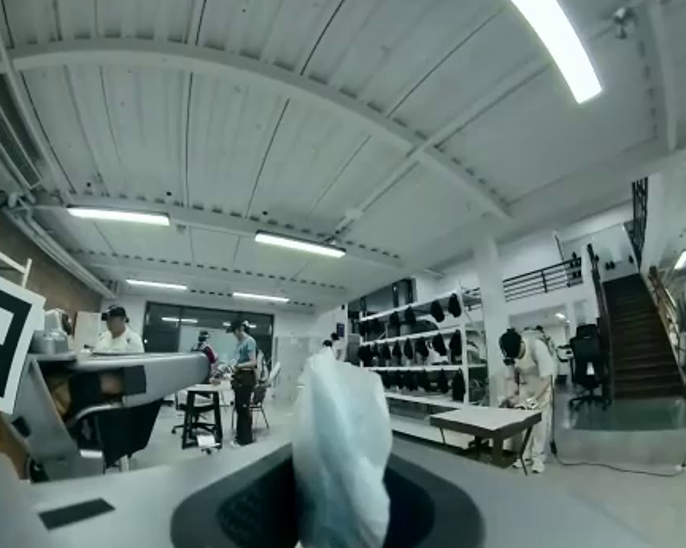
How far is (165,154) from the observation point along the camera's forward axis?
1881mm

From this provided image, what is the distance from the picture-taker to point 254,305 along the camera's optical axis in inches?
220.76

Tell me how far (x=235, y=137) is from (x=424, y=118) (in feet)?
5.004

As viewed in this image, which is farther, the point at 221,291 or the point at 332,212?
the point at 221,291

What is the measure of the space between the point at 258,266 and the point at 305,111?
306.2 cm

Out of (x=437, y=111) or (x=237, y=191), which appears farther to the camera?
(x=237, y=191)

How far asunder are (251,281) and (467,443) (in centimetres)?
446.1

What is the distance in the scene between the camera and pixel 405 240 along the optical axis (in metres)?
3.578

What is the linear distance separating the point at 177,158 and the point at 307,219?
1.629 meters

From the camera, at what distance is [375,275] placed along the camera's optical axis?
187.02 inches

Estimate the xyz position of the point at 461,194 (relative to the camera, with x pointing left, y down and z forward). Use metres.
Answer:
(-1.316, -0.923, 2.555)

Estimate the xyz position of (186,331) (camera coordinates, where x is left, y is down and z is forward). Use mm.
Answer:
(3773, 1261, 4998)

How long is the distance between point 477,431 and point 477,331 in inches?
64.27

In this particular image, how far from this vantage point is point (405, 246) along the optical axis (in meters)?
3.766

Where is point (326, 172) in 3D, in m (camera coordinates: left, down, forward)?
(0.158, -1.003, 2.325)

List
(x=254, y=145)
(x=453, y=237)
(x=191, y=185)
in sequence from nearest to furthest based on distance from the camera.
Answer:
(x=254, y=145)
(x=191, y=185)
(x=453, y=237)

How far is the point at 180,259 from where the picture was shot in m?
3.832

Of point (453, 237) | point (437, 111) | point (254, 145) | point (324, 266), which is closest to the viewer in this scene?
point (437, 111)

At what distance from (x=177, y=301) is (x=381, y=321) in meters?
4.857

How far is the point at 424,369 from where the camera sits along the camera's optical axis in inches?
104.62

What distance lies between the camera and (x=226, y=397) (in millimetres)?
4411

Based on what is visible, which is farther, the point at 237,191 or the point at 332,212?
the point at 332,212

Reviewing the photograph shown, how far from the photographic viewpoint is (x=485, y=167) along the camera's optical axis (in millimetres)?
2147
